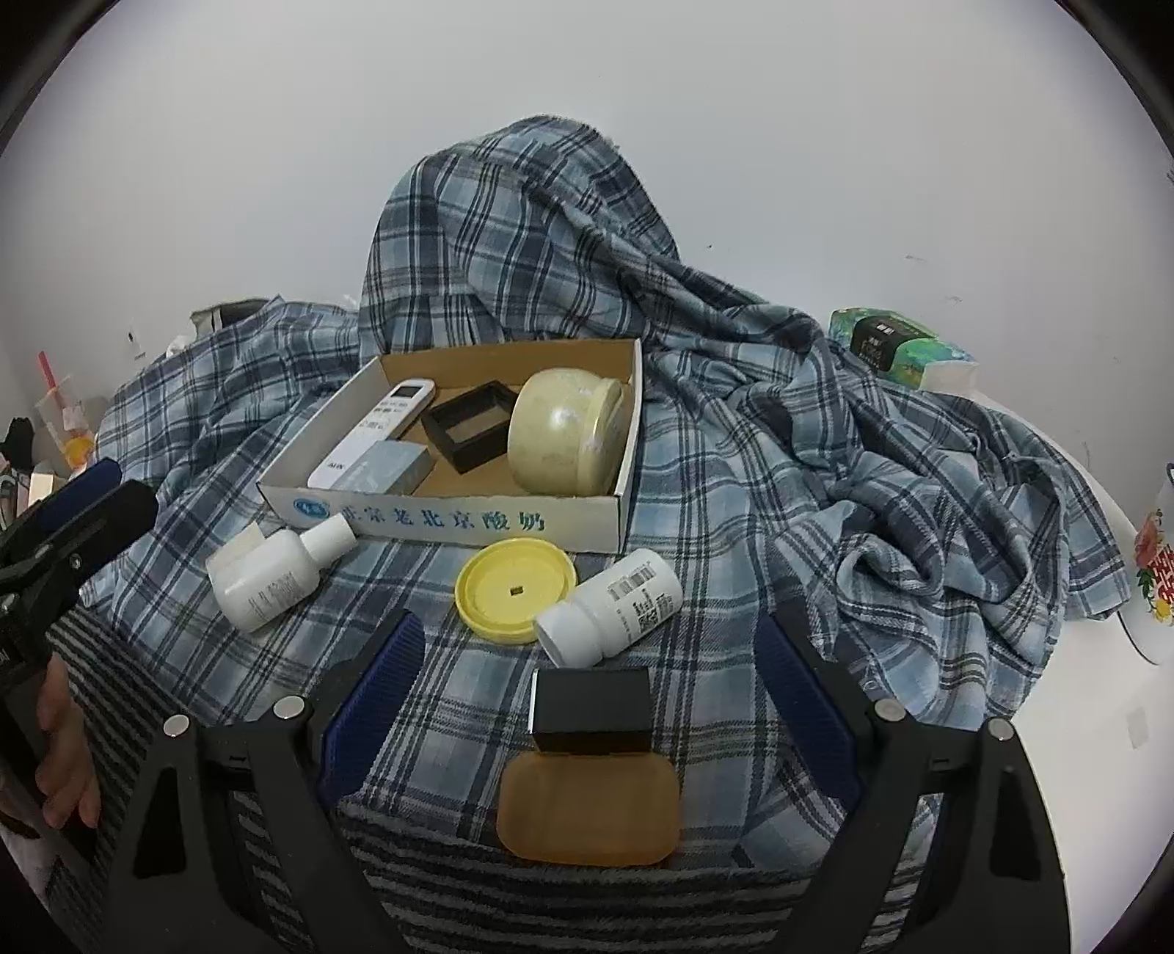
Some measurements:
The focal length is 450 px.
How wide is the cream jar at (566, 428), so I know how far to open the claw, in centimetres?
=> 5.8 cm
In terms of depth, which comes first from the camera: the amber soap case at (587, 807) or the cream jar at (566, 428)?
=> the amber soap case
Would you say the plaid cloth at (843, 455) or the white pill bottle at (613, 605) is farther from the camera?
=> the plaid cloth
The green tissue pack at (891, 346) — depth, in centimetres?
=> 31.2 cm
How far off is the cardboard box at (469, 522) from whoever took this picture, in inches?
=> 8.9 in
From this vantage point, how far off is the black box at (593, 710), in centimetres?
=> 13.7 cm
